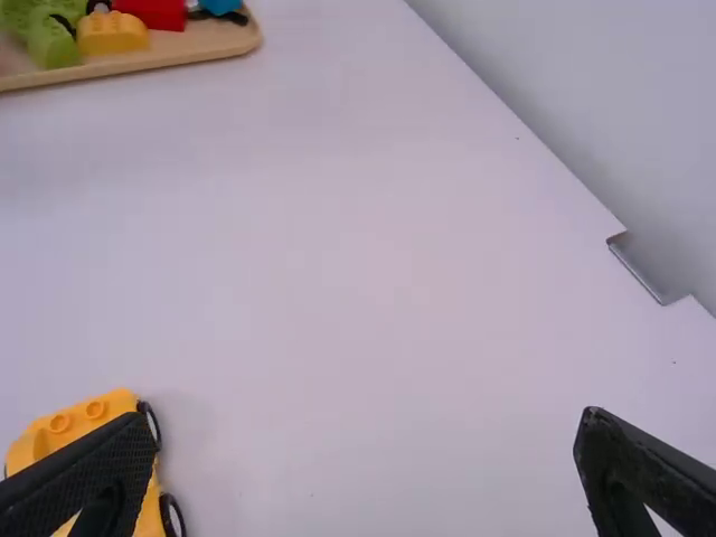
the camera and pixel (371,246) less than 6in apart? True or false?
False
What's the length of the vector from pixel (689,114) to pixel (371,246)?
9.9in
Is pixel (689,114) nearer to the camera than pixel (337,465), or the other way round?
Pixel (337,465)
